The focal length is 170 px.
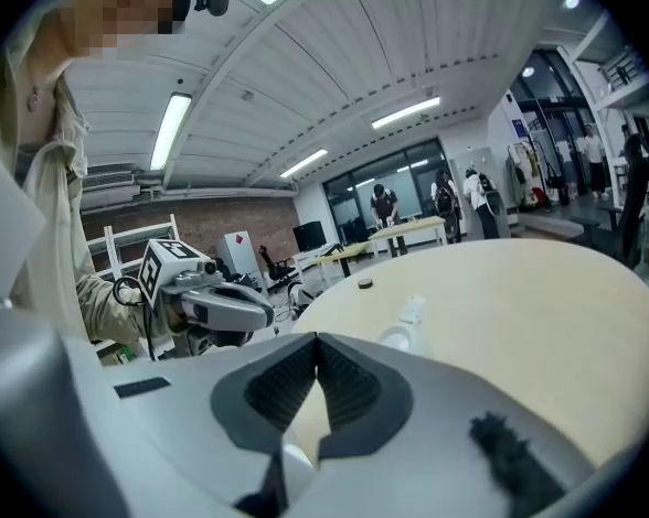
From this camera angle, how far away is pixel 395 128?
3057 millimetres

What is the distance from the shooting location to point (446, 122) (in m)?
2.70

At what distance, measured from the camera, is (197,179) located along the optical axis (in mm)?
2631

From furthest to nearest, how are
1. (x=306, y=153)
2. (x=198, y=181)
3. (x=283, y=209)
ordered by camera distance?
(x=283, y=209) > (x=306, y=153) > (x=198, y=181)

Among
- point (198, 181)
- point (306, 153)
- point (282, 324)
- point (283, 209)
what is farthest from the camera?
point (283, 209)

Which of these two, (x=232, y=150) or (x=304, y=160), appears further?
(x=304, y=160)

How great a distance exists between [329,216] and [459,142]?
154.97 inches

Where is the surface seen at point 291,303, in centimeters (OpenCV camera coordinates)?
(-46.6, 64.9, 233.9)

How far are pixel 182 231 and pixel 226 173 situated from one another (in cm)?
152.4

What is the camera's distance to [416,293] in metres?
0.45

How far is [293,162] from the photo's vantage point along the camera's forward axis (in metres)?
3.57

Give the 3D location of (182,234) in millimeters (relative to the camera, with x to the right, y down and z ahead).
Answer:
(-2642, -436, 2501)

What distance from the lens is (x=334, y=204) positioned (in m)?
4.87

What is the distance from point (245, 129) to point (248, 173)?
1.50 metres

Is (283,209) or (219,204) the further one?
(283,209)

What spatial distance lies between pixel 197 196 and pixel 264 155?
5.144ft

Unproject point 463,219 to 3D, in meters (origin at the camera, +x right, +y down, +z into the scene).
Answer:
(3.286, -0.886, 3.238)

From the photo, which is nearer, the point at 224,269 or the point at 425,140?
the point at 224,269

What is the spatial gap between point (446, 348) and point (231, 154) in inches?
138.97

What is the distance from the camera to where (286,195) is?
465.6 cm

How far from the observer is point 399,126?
2984mm

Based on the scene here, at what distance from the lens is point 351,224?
15.801ft

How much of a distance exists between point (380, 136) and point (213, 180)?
400.0 cm
